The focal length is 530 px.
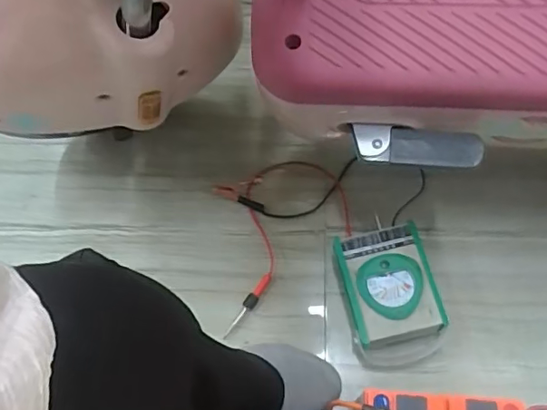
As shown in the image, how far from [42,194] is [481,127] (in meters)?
0.708

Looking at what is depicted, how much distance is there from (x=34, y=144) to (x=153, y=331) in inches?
27.76

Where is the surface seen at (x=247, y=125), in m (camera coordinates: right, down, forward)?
(-0.047, -0.142, 0.944)

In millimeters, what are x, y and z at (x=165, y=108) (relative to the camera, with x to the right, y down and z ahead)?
(-143, -128, 701)

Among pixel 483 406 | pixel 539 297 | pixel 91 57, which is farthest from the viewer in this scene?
pixel 539 297

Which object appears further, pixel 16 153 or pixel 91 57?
pixel 16 153

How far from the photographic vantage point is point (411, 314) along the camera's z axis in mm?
668

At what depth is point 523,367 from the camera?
704 millimetres

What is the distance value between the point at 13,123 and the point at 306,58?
0.402 m

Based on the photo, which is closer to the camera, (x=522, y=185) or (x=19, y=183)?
(x=522, y=185)

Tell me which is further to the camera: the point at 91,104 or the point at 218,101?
the point at 218,101

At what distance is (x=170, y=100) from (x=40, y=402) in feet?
1.808

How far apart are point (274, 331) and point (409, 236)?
236 millimetres

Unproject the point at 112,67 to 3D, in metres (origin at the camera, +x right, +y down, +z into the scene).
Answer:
(-0.168, -0.144, 0.555)

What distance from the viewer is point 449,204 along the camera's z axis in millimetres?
825

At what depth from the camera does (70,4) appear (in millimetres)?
553

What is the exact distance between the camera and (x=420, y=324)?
66.2 cm

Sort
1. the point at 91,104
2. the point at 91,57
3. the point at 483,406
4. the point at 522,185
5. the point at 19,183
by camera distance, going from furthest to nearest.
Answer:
1. the point at 19,183
2. the point at 522,185
3. the point at 91,104
4. the point at 91,57
5. the point at 483,406

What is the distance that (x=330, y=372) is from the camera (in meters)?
0.687

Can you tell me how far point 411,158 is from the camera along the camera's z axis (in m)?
0.572

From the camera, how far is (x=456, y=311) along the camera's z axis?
74.1 cm

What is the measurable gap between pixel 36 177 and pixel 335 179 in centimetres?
51.2

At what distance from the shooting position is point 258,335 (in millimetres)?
755
